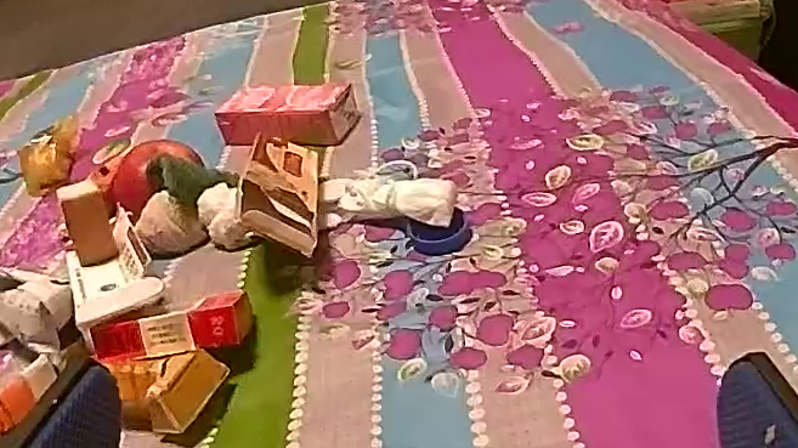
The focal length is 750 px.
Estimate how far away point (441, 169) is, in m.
0.59
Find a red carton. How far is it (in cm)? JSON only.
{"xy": [221, 321], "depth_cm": 39.5}
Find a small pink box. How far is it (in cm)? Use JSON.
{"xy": [301, 113], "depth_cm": 68.2}
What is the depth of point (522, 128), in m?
0.62
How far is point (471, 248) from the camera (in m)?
0.48
